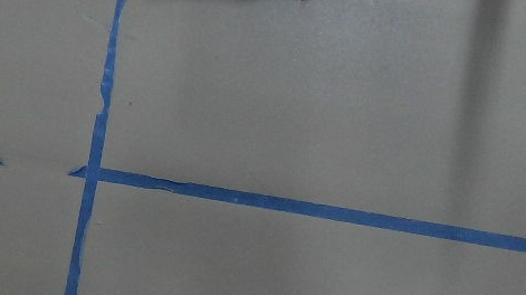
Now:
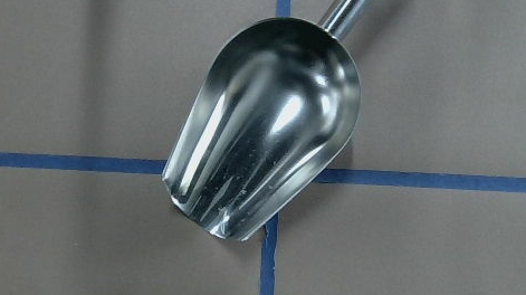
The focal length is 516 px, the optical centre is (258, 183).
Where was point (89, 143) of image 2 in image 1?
[454, 213]
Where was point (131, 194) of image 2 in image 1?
[492, 267]
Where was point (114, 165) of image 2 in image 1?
[477, 237]
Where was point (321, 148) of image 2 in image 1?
out of view
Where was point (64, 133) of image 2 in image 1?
[429, 200]
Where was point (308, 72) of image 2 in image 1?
out of view
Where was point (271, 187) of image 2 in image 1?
out of view
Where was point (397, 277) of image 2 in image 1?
out of view
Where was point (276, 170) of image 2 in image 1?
out of view
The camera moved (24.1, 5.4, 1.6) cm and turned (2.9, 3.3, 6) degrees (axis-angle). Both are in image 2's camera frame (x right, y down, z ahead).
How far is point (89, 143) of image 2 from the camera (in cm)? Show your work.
Same point in image 1: (454, 213)
Lens distortion: small
Corrected for the turn = (454, 213) rotated by (-2.9, -3.3, -6) degrees = (425, 220)
Parallax in x = 425 - 89 = 336 px
Pixels from centre = 425 - 258 = 167 px
Depth = (focal length × move right - pixels from centre × move ahead) / parallax = (516 × 24.1 - 167 × 1.6) / 336 = (12435.6 - 267.2) / 336 = 12168.4 / 336 = 36.2 cm
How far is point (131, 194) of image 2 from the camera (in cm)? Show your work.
Same point in image 1: (492, 267)
Lens distortion: small
Corrected for the turn = (492, 267) rotated by (-2.9, -3.3, -6) degrees = (467, 269)
Parallax in x = 467 - 131 = 336 px
Pixels from centre = 467 - 258 = 209 px
Depth = (focal length × move right - pixels from centre × move ahead) / parallax = (516 × 24.1 - 209 × 1.6) / 336 = (12435.6 - 334.4) / 336 = 12101.2 / 336 = 36.0 cm
